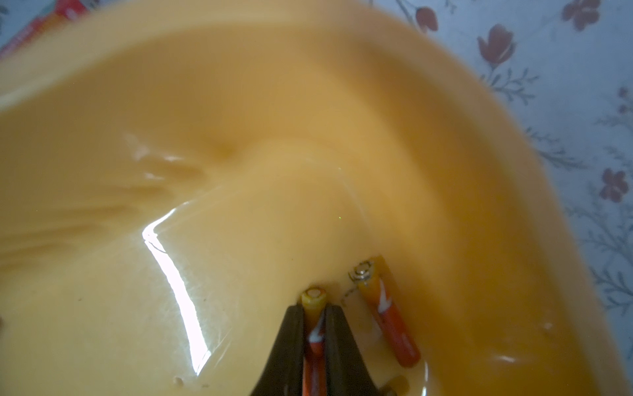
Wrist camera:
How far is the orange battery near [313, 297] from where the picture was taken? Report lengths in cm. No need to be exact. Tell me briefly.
9 cm from the camera.
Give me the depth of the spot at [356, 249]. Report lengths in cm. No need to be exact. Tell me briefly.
Roughly 10 cm.
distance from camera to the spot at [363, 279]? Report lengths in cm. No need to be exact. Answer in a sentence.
It's roughly 9 cm from the lens.
